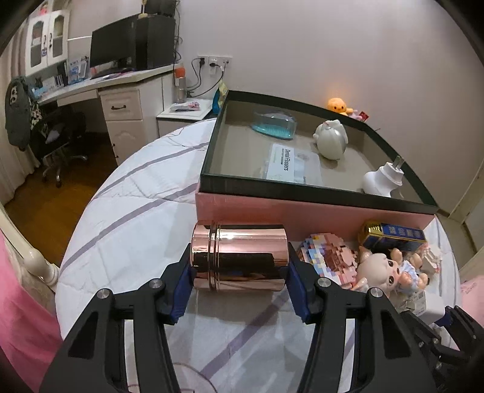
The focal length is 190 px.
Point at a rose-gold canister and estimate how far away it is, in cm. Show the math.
Position in the image: (230, 257)
Opposite edges: (190, 256), (288, 257)
Size in the image = √((288 - 190)² + (257 - 256)²) = 98 px
Physical size ≈ 5.1 cm
Distance = focal length · physical size / size in the image = 190 · 5.1 / 98 = 9.9 cm
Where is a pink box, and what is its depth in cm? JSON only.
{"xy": [301, 219], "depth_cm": 12.7}
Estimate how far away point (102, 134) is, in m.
1.543
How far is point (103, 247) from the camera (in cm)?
11.7
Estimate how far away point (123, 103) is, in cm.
76.6
